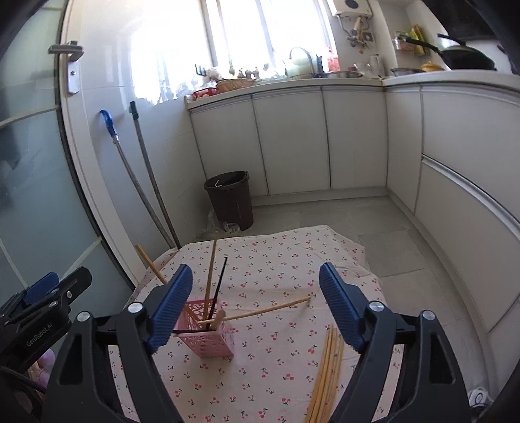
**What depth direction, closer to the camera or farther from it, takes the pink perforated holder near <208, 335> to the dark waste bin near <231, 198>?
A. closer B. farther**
B. farther

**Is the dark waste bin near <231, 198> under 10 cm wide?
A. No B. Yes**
A. No

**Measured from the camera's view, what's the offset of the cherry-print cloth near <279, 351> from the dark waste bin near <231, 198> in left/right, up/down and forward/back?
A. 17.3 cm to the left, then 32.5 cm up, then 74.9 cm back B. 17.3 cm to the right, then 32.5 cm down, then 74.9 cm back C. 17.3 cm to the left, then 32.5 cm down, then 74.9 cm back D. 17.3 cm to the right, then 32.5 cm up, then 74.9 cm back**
B. 17.3 cm to the right, then 32.5 cm down, then 74.9 cm back

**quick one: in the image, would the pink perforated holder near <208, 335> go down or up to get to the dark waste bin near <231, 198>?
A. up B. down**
A. up

